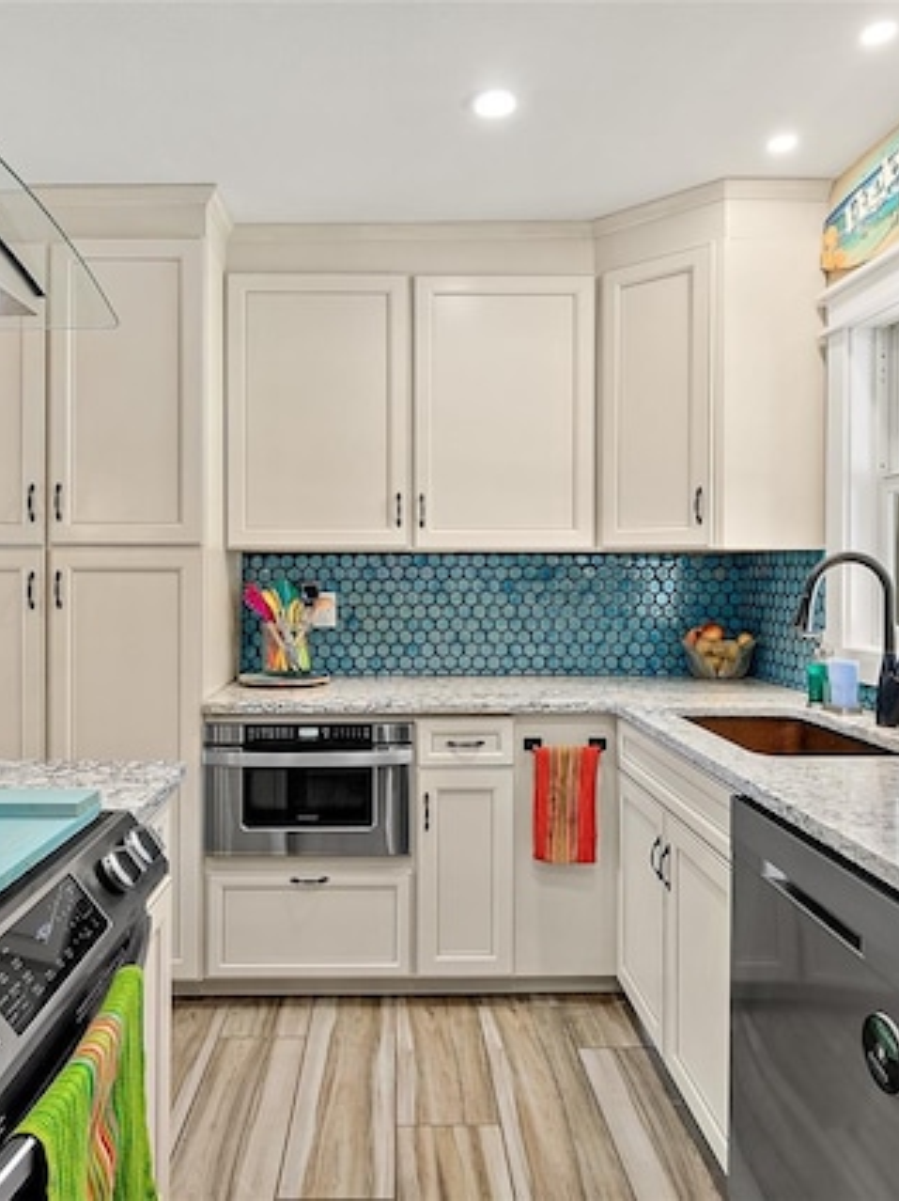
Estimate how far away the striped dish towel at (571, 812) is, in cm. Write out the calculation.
Endpoints: (567, 745), (566, 865)
True size ≈ 36.8 cm
Apparent size = √((567 - 566)² + (865 - 745)²) = 120 px
Focal length ≈ 910 px
Depth = focal length × true size / apparent size = 910 × 36.8 / 120 = 279.1 cm
